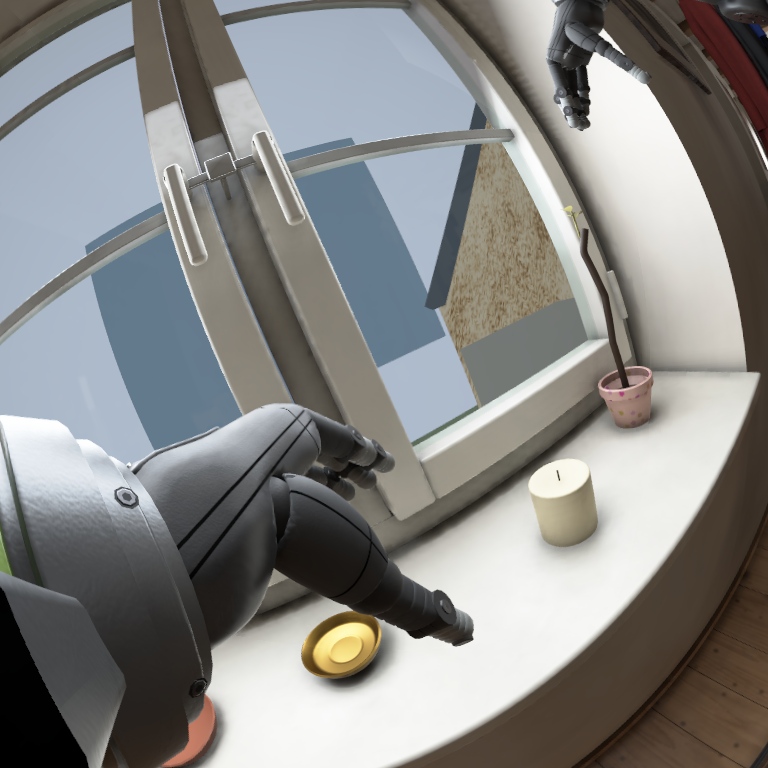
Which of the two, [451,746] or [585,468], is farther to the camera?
[585,468]

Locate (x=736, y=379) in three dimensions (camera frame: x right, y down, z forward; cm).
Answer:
(57.2, -0.7, 33.7)

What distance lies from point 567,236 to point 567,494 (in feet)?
1.44

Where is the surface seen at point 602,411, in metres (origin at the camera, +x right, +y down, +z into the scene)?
(0.384, 0.048, 0.510)

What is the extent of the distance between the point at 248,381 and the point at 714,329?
0.71 metres

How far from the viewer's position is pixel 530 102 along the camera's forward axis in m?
0.47

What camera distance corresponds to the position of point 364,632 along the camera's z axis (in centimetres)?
28.4

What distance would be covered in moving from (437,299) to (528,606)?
3746 mm

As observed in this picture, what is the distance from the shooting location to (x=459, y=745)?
0.15 metres

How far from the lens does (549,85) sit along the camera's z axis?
41.1cm

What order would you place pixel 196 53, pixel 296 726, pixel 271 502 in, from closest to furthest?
pixel 271 502, pixel 296 726, pixel 196 53

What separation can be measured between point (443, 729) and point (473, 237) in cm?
467.9

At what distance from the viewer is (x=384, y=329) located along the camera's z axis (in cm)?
1045.9

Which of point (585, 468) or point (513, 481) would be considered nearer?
point (585, 468)

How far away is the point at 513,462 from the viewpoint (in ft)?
1.56

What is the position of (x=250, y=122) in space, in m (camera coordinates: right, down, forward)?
(-0.171, -0.335, 0.321)

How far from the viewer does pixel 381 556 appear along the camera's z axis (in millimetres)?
82

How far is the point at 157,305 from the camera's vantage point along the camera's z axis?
841.8 cm

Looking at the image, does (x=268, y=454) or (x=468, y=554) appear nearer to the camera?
(x=268, y=454)

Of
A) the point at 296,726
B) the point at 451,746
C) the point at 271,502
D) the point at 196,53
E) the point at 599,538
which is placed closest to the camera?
the point at 271,502

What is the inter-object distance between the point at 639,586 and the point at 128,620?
1.101 feet

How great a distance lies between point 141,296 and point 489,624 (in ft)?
37.07

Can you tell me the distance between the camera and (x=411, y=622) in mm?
86
